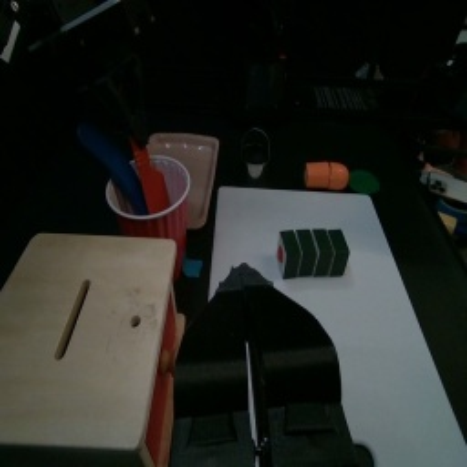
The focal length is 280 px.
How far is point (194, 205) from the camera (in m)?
0.495
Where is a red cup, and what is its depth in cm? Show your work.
Position in the image: (170, 223)
Edges: (116, 214), (187, 218)
Size in the image = sqrt((187 - 116)^2 + (218 - 214)^2) = 71 px
Actual size ≈ 8.2 cm
Distance = focal length * actual size / size in the image = 280 * 8.2 / 71 = 32.3 cm
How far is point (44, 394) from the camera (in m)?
0.195
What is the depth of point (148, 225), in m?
0.308
